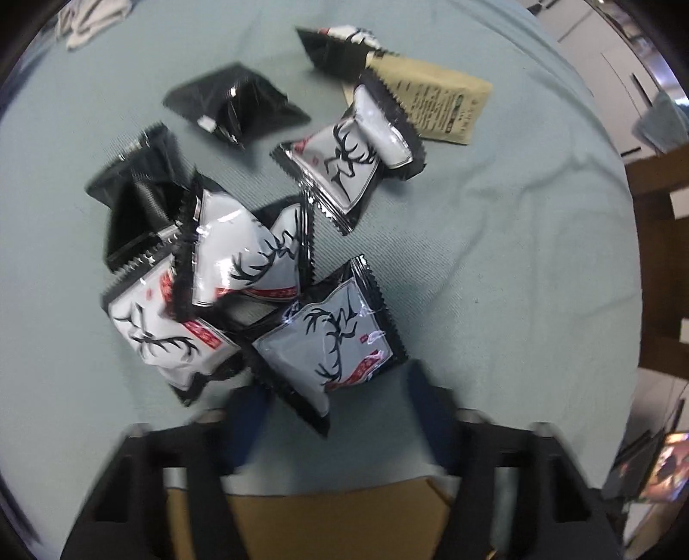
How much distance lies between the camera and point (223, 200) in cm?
8.2

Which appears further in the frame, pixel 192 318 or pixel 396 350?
pixel 396 350

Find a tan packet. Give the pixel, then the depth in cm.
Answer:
(435, 103), 9.6 cm

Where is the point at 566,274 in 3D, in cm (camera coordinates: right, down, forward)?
(18.1, -1.6, 15.7)

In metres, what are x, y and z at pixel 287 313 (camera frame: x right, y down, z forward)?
(-0.021, 0.007, 0.101)

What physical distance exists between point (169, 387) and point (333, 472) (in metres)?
0.097

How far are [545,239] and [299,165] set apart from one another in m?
0.173

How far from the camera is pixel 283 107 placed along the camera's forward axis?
0.105m

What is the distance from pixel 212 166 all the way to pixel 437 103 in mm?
113

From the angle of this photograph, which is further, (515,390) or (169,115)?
(515,390)

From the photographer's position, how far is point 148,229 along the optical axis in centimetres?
8.2

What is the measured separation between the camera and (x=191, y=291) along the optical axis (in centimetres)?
8.1

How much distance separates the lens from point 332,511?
0.357 feet

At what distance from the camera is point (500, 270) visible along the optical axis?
140 millimetres

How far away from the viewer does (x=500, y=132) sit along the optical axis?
0.462ft

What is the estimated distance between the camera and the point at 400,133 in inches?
3.57

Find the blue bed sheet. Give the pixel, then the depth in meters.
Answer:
[495, 258], 0.139 meters

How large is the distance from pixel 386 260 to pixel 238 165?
8.6 centimetres

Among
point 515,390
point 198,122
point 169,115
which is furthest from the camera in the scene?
point 515,390
